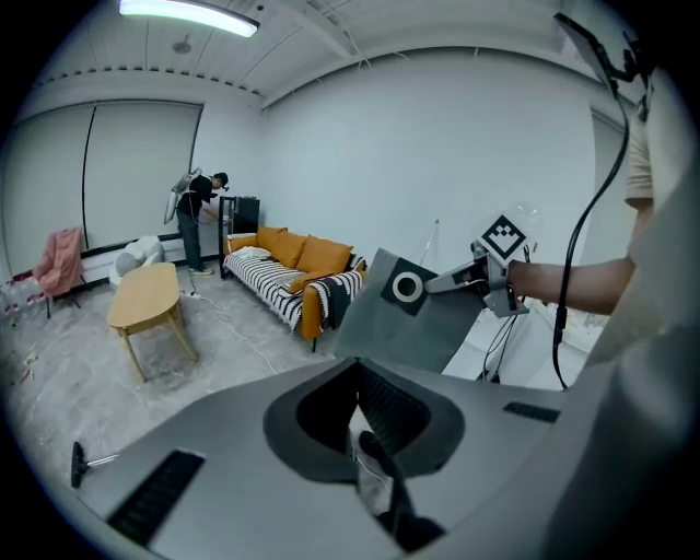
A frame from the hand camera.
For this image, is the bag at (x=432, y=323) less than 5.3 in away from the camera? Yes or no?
no
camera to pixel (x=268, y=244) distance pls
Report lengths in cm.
183.5 cm
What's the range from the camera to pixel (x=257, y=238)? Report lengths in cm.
191.4 cm
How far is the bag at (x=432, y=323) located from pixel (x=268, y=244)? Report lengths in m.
1.998 m
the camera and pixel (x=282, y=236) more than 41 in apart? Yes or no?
yes
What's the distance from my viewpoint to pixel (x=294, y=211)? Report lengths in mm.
1909 mm
